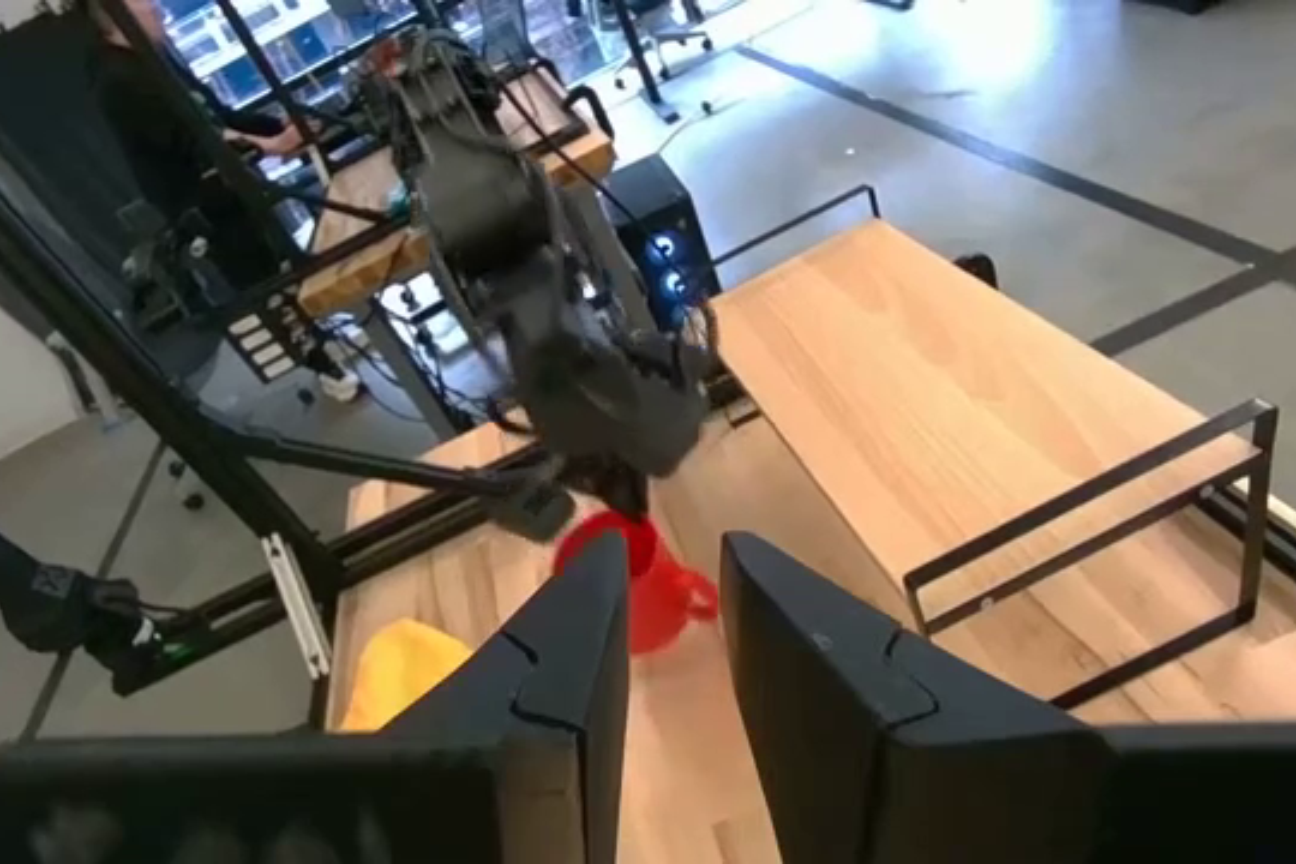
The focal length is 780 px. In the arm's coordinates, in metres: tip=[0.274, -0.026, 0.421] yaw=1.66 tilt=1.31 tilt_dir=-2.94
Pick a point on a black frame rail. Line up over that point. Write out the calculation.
Black frame rail: at (1254, 416)
Where the gripper would land: below the picture
Offset right in the picture ≈ 0.227 m
Offset up in the picture ≈ 0.238 m
Picture right, in the arm's axes = (cos(yaw), sin(yaw)) = (cos(1.66), sin(1.66)) = (-0.089, 0.996)
Picture up, in the arm's axes = (-sin(yaw), cos(yaw)) = (-0.996, -0.089)
Move = offset right * picture right + offset up * picture up = 0.227 * (-0.089, 0.996) + 0.238 * (-0.996, -0.089) = (-0.257, 0.205) m
New position = tip + move = (0.274, -0.026) + (-0.257, 0.205) = (0.017, 0.179) m
Distance to move = sqrt((-0.257)^2 + 0.205^2) = 0.329 m
Lined up before the move (within 0.02 m)? 0.329 >= 0.02, so no
